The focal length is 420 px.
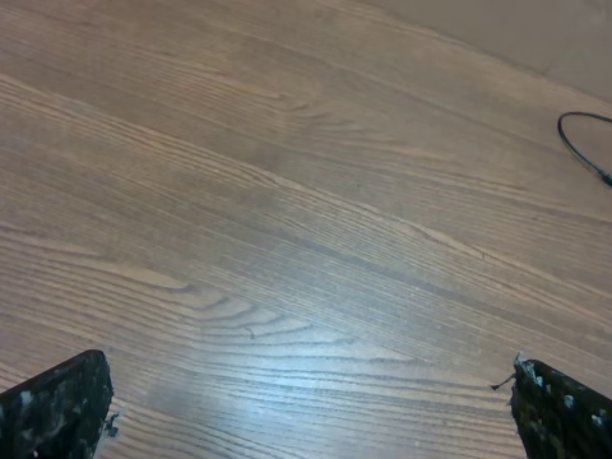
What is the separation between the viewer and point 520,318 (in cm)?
49.2

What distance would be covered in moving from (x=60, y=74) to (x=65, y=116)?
6.3 cm

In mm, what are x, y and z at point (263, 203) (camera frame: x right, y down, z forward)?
(-49, -30, 486)

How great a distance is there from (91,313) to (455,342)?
38.3cm

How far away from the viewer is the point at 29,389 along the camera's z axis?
73 mm

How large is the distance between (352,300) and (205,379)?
0.172 metres

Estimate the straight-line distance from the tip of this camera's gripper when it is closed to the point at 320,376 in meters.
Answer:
0.343

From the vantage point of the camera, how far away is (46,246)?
1.371 ft

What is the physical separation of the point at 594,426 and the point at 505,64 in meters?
0.746

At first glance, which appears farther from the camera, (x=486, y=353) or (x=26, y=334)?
(x=486, y=353)

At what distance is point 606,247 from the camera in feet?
1.847

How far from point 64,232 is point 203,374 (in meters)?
0.203

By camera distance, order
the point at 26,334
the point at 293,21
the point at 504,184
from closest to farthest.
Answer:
the point at 26,334 → the point at 504,184 → the point at 293,21

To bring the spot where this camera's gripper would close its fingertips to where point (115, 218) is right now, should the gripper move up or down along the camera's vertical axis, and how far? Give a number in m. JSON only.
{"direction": "up", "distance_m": 0.045}

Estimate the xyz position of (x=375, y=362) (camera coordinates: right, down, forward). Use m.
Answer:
(0.074, 0.141, 0.435)

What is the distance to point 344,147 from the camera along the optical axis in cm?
54.3

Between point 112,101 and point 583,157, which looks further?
point 583,157

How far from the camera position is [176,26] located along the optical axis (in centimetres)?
57.0

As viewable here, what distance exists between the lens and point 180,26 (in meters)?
0.571

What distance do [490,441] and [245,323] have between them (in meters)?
0.284

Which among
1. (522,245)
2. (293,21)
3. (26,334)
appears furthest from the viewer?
(293,21)

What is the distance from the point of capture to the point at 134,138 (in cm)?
48.7

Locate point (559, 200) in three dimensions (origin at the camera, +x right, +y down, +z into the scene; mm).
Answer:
(364, -41, 582)

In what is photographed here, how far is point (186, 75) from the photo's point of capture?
0.539m

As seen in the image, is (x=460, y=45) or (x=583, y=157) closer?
(x=583, y=157)

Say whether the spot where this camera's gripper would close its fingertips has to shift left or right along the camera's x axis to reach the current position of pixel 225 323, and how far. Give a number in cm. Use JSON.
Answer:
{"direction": "left", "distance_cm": 8.3}

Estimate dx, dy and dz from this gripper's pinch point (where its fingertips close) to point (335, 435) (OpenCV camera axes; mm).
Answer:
(27, 166, 304)
